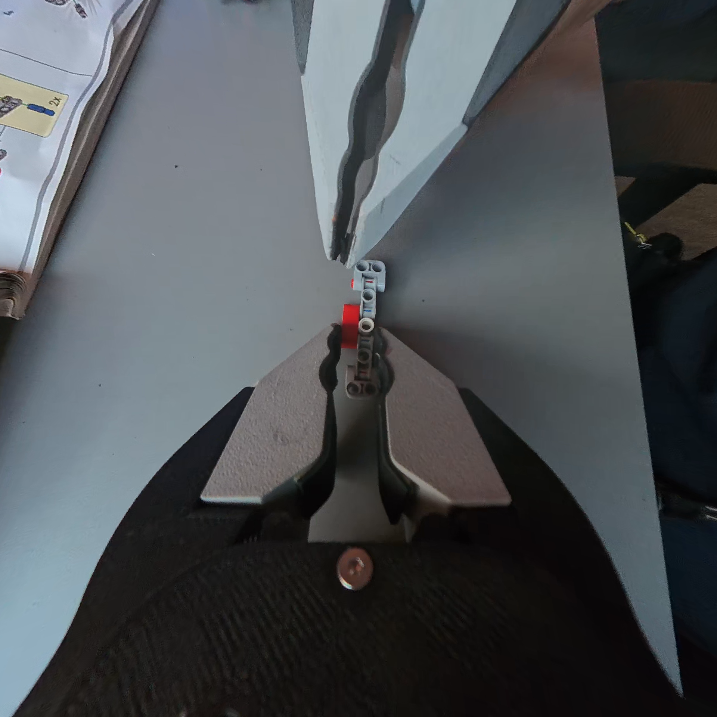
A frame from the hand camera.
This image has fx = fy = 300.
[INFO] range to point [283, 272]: 16.0 cm
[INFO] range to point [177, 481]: 6.7 cm
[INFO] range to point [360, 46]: 9.8 cm
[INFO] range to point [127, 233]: 15.5 cm
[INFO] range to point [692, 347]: 19.4 cm
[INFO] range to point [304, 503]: 7.1 cm
